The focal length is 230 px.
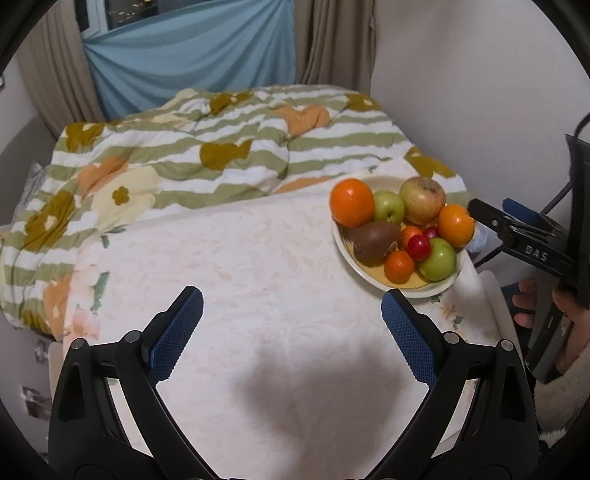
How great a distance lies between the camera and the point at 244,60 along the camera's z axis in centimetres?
110.2

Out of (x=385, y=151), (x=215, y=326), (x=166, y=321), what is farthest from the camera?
(x=385, y=151)

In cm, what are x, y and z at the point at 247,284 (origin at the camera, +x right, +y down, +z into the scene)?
(-5.5, 7.0, 26.5)

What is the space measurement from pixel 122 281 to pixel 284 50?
1472 mm

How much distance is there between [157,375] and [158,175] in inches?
28.03

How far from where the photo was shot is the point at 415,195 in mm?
270

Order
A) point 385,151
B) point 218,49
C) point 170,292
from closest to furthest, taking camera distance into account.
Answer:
point 170,292
point 385,151
point 218,49

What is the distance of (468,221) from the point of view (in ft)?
0.746

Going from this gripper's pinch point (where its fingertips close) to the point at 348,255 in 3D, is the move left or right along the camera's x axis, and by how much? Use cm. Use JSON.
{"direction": "right", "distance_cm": 6.2}

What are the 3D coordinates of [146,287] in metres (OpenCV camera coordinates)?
(-0.202, 0.084, 0.255)

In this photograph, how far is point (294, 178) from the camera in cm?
62.8

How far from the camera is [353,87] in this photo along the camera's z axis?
1.249m

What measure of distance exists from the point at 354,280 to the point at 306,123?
69.6cm

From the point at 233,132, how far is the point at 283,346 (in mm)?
774

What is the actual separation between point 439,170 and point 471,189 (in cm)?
31.0

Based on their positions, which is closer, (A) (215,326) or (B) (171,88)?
(A) (215,326)

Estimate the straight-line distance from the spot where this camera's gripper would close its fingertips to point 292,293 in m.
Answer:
0.136

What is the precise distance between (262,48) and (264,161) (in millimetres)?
1036

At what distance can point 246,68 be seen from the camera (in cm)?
114.9

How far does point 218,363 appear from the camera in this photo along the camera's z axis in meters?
0.207

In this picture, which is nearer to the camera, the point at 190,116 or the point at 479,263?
the point at 479,263

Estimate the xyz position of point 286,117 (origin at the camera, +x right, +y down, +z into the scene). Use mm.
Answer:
(-26, -400, 772)

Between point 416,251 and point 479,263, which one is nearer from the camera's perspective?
point 416,251

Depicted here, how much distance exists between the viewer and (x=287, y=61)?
118.0cm

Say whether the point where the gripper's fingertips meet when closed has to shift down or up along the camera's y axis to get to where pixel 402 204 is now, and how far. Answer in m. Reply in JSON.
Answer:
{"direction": "up", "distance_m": 0.062}

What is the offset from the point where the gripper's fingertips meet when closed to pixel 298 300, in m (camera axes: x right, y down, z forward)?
(0.006, 0.051, 0.124)

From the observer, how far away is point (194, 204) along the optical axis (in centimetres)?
56.7
